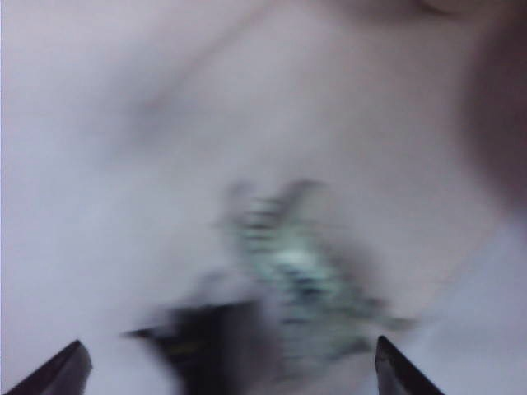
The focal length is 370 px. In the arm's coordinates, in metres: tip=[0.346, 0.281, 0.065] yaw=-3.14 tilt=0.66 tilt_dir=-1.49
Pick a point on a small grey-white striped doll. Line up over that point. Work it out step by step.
Small grey-white striped doll: pixel (300, 276)
Where the gripper would land: (247, 317)
Gap right in the image ≈ 0.018 m
Gap up in the image ≈ 0.014 m
Image right, in the arm's axes = (cos(yaw), sin(yaw)) = (cos(-3.14), sin(-3.14)) = (-1.000, -0.002)
Image up, in the arm's axes = (-sin(yaw), cos(yaw)) = (0.002, -1.000)
Move = gap right × image right + gap up × image up = 0.018 × (-1.000, -0.002) + 0.014 × (0.002, -1.000) = (-0.018, -0.014) m
Target = tip + move = (0.346, 0.281) + (-0.018, -0.014) = (0.328, 0.267) m
Distance to move = √((-0.018)² + (-0.014)²) = 0.023 m
Lined up before the move (within 0.02 m)? 0.023 ≥ 0.02, so no
